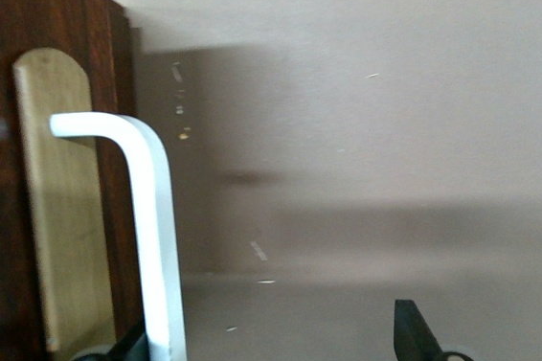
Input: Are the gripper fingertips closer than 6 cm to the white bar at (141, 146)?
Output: no
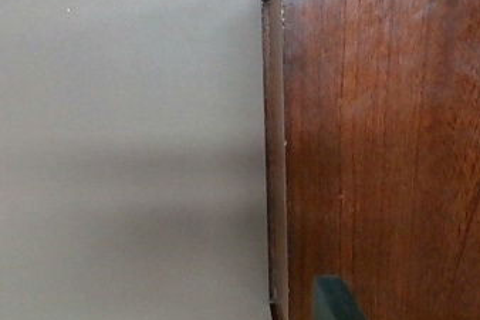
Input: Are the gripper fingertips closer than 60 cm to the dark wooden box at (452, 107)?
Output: yes
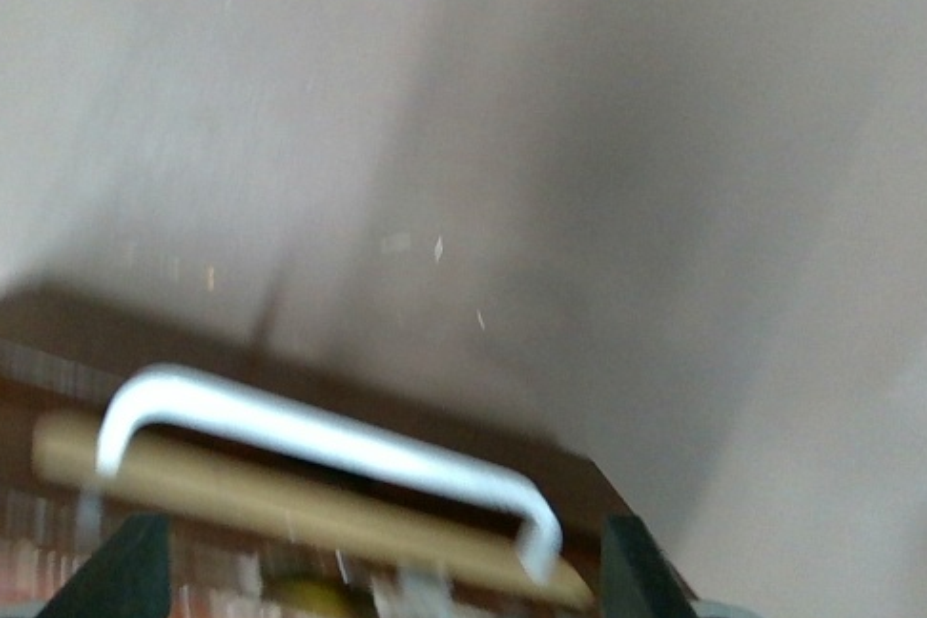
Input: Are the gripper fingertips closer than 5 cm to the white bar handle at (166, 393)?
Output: no
